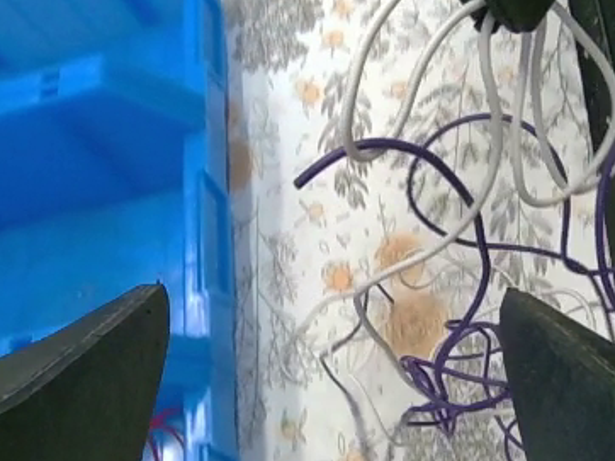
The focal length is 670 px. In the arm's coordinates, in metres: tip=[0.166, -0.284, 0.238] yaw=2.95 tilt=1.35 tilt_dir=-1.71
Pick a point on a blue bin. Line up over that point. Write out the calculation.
Blue bin: at (19, 114)
Spot straight below the gripper: (442, 448)
Gap right in the picture ≈ -0.209 m
Gap up in the picture ≈ 0.167 m
Picture right, in the arm's axes = (cos(yaw), sin(yaw)) = (cos(2.95), sin(2.95)) = (-0.982, 0.190)
Picture up, in the arm's axes = (-sin(yaw), cos(yaw)) = (-0.190, -0.982)
Move = gap right × picture right + gap up × picture up = -0.209 × (-0.982, 0.190) + 0.167 × (-0.190, -0.982) = (0.174, -0.204) m
New position = tip + move = (0.166, -0.284) + (0.174, -0.204) = (0.340, -0.488) m
Distance to move = √(0.174² + (-0.204)²) = 0.268 m
Lined up before moving (within 0.02 m)? 0.268 ≥ 0.02, so no
